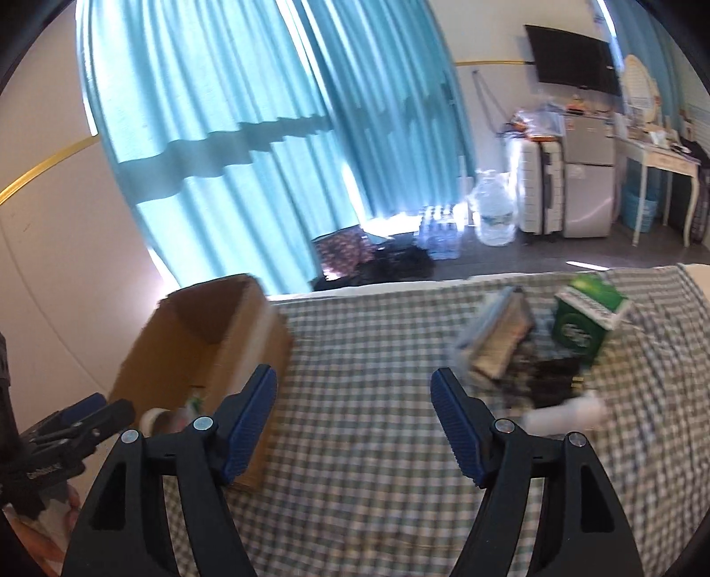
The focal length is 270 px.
camera to the white bottle near <567, 413> longer than camera to the green carton near <585, 320>? Yes or no? No.
camera to the spot at <278, 414> longer than camera to the box near <209, 342>? Yes or no? No.
camera to the book-like pack near <496, 333> longer than camera to the spot at <144, 377>? Yes or no? No.
